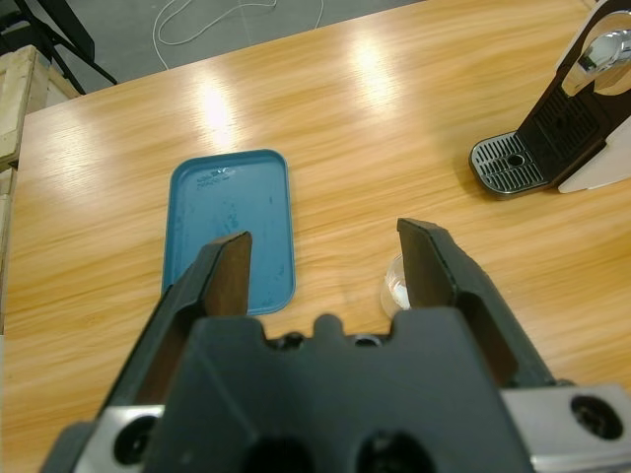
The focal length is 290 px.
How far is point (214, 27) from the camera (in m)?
1.634
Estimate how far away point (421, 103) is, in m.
0.441
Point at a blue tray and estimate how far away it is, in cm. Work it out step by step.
Pixel: (224, 194)
Endpoints: (167, 232), (291, 232)
Span in pixels = 291 - 167 = 124 px
Real span ≈ 17.1 cm
Depth = focal length × real span / span in pixels = 290 × 17.1 / 124 = 40.0 cm
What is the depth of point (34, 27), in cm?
81.1
